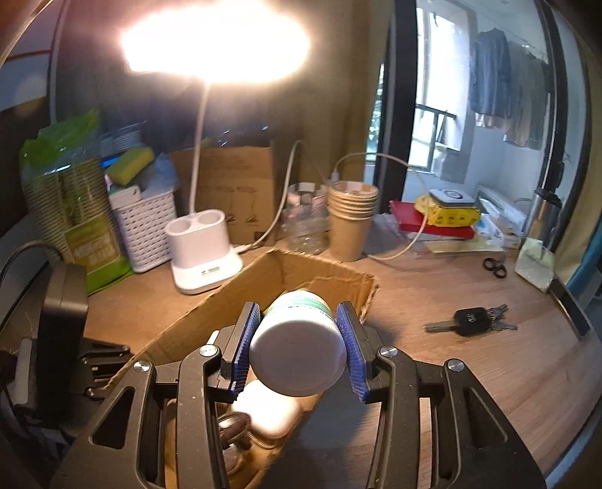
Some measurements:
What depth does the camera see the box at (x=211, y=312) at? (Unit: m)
0.202 m

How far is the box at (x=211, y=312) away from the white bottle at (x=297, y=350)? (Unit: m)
0.145 m

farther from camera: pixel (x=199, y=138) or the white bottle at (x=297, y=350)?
Pixel (x=199, y=138)

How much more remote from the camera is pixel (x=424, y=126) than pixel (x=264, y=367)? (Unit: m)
1.744 m

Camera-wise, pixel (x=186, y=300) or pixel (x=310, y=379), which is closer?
Pixel (x=310, y=379)

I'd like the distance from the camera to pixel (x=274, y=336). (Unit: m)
0.084 m

